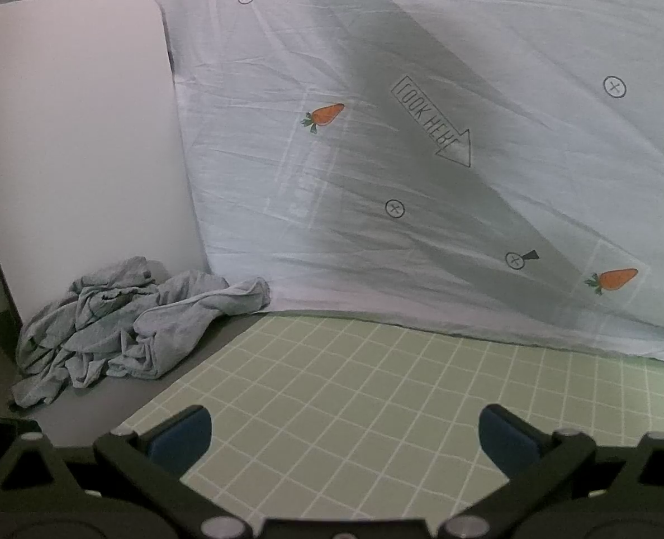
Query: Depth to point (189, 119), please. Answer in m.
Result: 0.657 metres
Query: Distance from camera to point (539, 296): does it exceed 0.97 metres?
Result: no
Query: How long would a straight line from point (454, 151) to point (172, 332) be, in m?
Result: 0.436 metres
